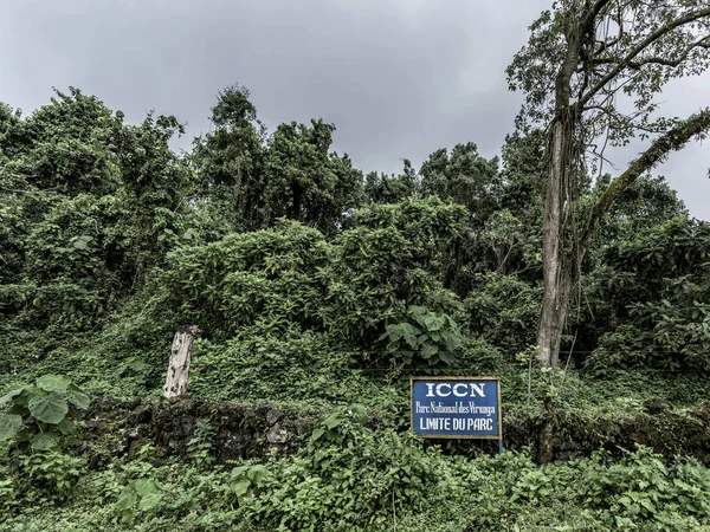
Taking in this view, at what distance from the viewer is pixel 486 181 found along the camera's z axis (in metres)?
16.4

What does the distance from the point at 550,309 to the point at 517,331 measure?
1.44 metres

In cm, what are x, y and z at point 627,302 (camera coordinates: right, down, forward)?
(569, 75, 738)

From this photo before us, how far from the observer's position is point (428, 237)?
627 cm

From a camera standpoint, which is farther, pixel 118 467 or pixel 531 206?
pixel 531 206

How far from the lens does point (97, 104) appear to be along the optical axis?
1520 centimetres

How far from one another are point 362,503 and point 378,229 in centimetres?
410

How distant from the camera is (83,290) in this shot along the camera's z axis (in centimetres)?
885

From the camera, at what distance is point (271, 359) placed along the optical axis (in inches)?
230

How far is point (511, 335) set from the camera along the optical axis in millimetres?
7965

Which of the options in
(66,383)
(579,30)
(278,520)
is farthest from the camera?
(579,30)

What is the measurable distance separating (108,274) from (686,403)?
41.5 ft

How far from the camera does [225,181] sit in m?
15.1

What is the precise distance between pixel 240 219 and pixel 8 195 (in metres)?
6.60

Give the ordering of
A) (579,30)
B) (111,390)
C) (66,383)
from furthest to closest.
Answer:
(579,30), (111,390), (66,383)

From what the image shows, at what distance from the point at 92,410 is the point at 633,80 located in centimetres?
1142

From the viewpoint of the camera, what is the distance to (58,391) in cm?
391

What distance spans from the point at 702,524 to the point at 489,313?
241 inches

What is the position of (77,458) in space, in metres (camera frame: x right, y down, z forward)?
(-3.03, 2.10, 3.86)

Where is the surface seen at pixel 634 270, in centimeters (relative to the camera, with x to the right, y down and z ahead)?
(580, 9, 733)

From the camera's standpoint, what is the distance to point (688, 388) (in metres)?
5.43

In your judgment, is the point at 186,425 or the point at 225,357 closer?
the point at 186,425
